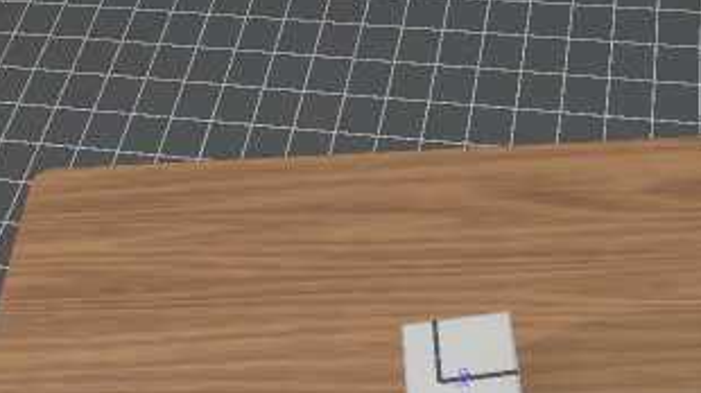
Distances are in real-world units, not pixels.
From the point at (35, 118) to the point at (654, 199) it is 0.288 m.
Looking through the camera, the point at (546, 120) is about 0.343 m away.
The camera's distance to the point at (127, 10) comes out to 0.420 m.
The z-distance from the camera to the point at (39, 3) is 0.435 m.
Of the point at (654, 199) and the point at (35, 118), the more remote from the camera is the point at (35, 118).
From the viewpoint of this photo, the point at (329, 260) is 0.339 m away.
